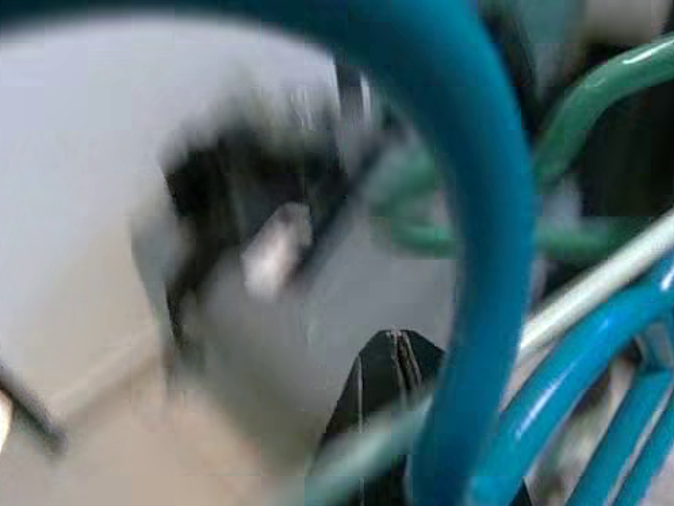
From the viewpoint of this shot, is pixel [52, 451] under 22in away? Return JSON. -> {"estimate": false}
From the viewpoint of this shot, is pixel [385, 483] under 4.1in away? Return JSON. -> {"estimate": true}
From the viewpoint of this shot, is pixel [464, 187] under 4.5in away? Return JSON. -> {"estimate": true}
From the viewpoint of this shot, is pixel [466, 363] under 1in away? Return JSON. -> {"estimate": false}
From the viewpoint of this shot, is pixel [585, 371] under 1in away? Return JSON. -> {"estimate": false}
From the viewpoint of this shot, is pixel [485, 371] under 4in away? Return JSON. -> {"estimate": true}
